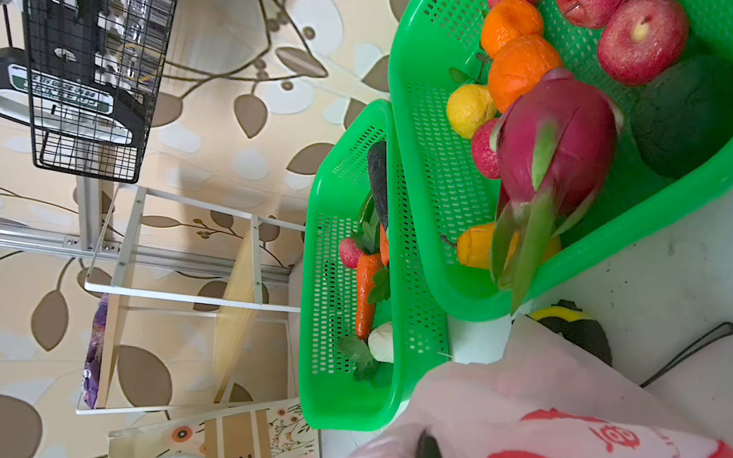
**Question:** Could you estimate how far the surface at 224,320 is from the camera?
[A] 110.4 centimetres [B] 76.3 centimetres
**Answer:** B

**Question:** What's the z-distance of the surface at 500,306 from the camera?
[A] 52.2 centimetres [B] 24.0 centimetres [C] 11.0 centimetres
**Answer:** B

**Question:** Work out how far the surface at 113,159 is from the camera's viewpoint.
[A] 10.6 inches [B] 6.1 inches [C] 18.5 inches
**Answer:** C

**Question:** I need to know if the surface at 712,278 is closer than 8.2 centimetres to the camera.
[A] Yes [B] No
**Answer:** B

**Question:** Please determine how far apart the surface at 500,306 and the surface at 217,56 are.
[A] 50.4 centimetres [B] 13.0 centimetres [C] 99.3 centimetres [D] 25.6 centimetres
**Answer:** A

